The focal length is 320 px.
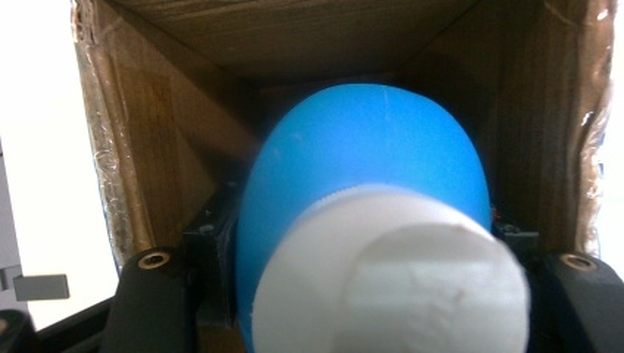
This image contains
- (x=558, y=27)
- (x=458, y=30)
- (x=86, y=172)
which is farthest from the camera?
(x=86, y=172)

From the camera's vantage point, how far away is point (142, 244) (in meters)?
0.064

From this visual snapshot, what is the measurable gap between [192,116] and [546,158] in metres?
0.088

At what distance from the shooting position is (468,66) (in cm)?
9.4

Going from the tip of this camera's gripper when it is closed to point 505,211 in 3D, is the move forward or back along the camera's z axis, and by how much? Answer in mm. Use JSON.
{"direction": "back", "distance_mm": 32}

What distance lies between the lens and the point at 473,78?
92mm

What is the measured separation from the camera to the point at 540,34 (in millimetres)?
73

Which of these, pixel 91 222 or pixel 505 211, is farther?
pixel 91 222

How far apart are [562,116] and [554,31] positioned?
0.019 m

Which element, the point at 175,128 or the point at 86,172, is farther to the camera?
the point at 86,172

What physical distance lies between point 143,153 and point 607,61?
0.097 m

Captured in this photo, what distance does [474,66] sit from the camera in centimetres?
9.1

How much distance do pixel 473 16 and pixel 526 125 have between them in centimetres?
3.7

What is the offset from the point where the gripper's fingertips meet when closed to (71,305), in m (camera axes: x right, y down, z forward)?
(-0.218, 0.104, 0.161)

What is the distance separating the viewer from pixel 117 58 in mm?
66

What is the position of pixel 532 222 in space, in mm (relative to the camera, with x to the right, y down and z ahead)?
(50, 10, 72)

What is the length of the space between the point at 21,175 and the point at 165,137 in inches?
10.96

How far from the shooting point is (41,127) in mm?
255

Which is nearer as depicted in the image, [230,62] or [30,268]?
[230,62]

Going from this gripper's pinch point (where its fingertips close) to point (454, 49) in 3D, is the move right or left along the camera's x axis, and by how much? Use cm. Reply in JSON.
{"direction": "right", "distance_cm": 3.7}

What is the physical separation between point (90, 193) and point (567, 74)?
307 mm

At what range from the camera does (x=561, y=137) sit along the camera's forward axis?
69mm

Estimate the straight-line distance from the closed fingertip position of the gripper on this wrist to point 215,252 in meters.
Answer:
0.052

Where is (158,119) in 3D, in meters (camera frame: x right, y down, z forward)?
(-0.034, -0.013, 0.071)

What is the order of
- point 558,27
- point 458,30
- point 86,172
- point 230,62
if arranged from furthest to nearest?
point 86,172
point 230,62
point 458,30
point 558,27

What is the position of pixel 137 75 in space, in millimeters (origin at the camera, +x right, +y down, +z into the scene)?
(-40, -23, 73)

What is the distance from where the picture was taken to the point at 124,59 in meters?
0.068
